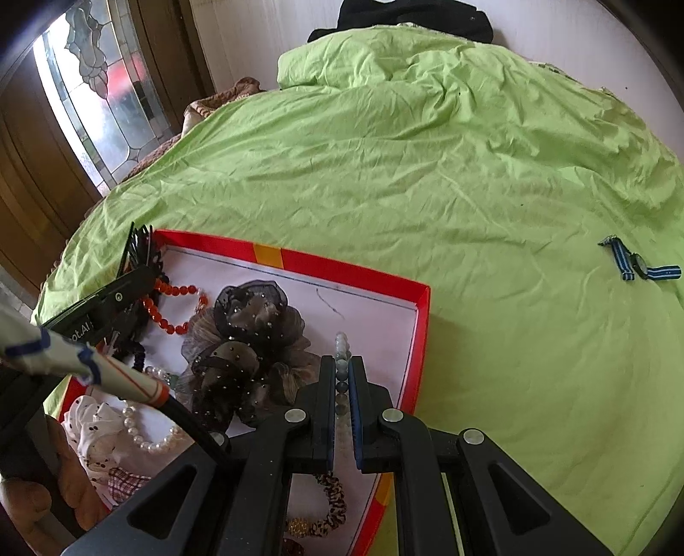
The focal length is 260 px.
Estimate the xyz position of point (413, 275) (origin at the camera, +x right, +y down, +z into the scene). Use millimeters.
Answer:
(61, -16, 205)

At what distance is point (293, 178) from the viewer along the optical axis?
277 mm

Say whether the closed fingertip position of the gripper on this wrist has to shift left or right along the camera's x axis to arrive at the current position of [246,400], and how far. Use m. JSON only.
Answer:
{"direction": "left", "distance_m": 0.045}

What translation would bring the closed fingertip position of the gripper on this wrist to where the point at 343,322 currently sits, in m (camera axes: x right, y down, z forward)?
(0.003, -0.017, 0.055)

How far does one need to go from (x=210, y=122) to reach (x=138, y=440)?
1.642 feet

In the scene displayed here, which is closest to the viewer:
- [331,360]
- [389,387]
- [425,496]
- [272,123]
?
[425,496]

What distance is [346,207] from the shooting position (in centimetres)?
24.9

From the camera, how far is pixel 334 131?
31.8 cm

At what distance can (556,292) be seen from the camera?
0.180m

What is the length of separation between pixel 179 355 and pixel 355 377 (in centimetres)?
14.7

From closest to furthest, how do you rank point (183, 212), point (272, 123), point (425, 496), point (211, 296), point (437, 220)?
1. point (425, 496)
2. point (211, 296)
3. point (437, 220)
4. point (183, 212)
5. point (272, 123)

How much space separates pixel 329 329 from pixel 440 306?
86mm

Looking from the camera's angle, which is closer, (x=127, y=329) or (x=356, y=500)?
(x=356, y=500)

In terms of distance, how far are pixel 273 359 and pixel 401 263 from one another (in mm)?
133

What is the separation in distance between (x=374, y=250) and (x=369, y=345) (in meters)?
0.086

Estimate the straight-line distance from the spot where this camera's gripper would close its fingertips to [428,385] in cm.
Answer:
7.0

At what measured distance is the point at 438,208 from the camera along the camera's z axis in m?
0.242

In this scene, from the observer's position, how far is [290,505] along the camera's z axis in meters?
0.117

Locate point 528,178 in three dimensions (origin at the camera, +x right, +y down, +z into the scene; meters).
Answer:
(0.258, -0.158, 0.260)

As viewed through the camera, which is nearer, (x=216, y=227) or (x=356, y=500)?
(x=356, y=500)

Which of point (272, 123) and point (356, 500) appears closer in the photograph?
point (356, 500)

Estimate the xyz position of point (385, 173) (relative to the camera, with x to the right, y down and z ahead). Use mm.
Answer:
(56, -140, 277)

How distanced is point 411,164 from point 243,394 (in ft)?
0.999

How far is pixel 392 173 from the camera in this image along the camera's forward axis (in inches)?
10.90

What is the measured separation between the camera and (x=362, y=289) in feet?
0.633

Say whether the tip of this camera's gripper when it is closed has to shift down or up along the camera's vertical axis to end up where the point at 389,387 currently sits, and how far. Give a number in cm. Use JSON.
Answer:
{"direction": "down", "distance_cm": 2.3}

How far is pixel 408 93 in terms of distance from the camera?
11.88 inches
